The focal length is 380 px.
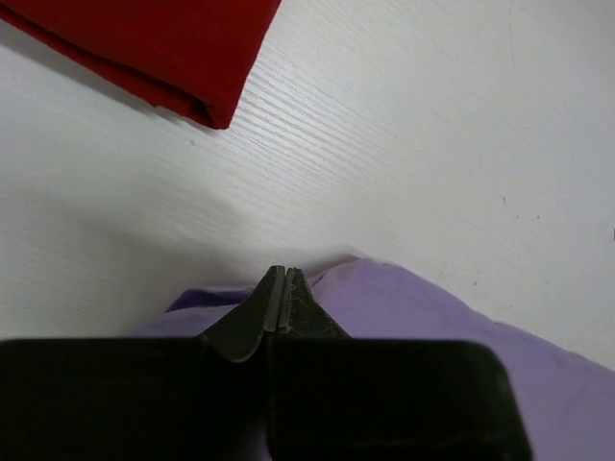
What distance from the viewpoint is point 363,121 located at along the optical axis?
0.206 meters

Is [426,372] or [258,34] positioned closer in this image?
[426,372]

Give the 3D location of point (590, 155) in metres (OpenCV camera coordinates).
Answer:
(0.208, -0.057, 0.267)

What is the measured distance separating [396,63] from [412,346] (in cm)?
20.4

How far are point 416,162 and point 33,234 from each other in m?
0.201

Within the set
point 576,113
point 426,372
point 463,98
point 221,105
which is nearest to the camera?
point 426,372

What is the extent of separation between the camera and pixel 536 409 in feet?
1.027

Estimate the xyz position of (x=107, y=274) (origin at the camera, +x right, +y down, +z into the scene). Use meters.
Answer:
(-0.093, 0.019, 0.181)

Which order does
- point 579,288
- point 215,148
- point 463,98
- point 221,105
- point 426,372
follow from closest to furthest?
point 426,372, point 221,105, point 215,148, point 463,98, point 579,288

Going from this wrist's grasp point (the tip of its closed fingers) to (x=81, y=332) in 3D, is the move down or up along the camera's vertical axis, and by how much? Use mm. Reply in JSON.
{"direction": "down", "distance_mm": 32}

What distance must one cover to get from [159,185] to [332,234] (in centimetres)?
9.5

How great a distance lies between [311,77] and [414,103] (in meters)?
0.063

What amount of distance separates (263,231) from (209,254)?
0.031 m

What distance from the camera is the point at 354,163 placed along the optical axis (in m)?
0.210

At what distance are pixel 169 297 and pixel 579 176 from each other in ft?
0.946

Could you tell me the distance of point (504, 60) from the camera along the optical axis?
22.6 cm

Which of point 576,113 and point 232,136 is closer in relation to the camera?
point 232,136

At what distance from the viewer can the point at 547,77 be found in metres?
0.239

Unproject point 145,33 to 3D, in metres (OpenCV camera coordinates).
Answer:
(-0.054, -0.070, 0.130)

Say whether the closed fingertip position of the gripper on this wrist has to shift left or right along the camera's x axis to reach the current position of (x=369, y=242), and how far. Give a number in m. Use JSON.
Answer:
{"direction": "right", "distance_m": 0.046}

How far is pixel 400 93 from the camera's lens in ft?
0.686

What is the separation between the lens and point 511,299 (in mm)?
274

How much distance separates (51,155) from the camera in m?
0.163

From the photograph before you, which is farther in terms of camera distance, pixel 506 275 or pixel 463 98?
pixel 506 275

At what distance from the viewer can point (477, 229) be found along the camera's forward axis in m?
0.248

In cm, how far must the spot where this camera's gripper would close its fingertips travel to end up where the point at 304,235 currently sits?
6.3

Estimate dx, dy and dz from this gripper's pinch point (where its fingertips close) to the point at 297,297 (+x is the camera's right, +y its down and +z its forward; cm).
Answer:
(0.5, 0.1, -4.1)
